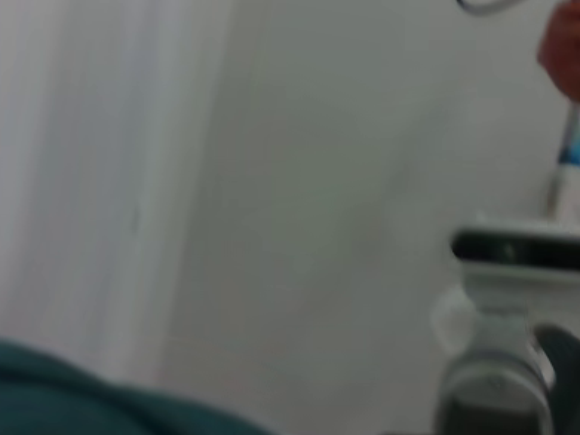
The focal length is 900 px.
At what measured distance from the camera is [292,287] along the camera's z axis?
69.67 inches

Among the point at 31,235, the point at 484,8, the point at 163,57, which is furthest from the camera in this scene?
the point at 484,8

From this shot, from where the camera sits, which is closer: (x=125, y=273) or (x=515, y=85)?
(x=125, y=273)

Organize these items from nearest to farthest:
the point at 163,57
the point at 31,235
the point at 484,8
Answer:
the point at 31,235, the point at 163,57, the point at 484,8

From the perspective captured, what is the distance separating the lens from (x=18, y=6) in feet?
2.863

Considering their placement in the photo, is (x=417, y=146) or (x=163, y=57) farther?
(x=417, y=146)

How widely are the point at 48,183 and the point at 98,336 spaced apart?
14.90 inches

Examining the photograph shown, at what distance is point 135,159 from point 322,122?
520 mm

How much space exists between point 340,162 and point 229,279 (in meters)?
0.316

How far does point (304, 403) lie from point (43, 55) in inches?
40.44

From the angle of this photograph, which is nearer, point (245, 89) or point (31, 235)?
point (31, 235)

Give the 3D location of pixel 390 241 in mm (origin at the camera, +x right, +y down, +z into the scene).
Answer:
(198, 47, 1775)

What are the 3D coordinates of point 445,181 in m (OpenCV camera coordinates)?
(0.304, -0.070, 1.768)

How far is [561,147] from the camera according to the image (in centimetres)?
175.6

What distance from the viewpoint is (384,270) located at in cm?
178.0

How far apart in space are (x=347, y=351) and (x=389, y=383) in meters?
0.106

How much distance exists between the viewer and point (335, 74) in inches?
68.73

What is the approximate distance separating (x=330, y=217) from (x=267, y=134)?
0.203m

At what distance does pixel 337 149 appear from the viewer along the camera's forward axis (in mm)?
1757

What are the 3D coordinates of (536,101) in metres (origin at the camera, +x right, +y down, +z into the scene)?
(0.472, -0.223, 1.751)

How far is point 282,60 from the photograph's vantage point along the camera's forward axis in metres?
1.742

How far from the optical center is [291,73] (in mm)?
1744

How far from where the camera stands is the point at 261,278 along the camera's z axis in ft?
5.791
